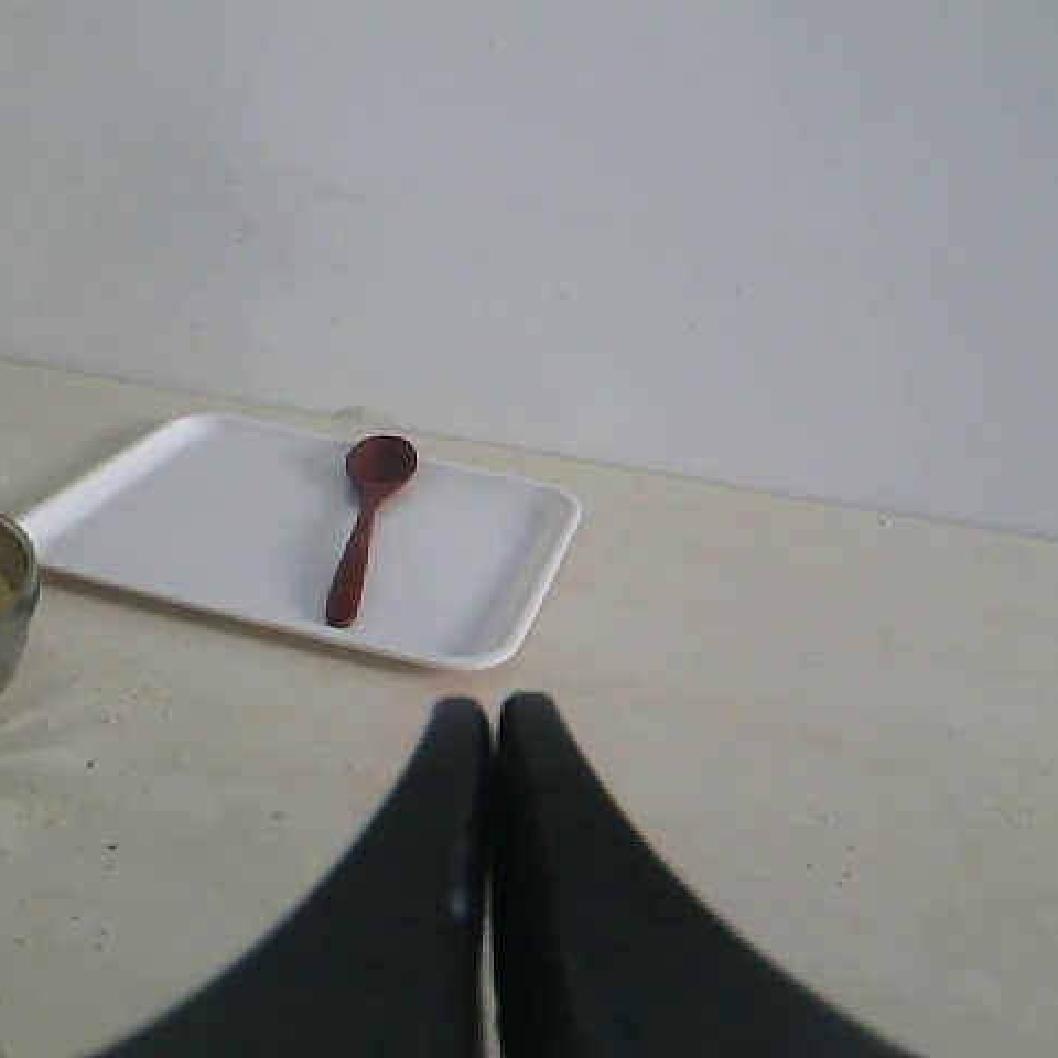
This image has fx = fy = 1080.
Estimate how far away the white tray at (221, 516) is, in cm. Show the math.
Physical size ≈ 26.2 cm
Edges: (76, 481), (547, 588)
Size in pixels = √((547 − 76)² + (588 − 481)²) = 483 px
Distance = focal length × physical size ÷ size in pixels = 1080 × 26.2 ÷ 483 = 58.6 cm
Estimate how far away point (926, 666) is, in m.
0.53
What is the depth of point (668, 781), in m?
0.44
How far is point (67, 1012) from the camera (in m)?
0.32
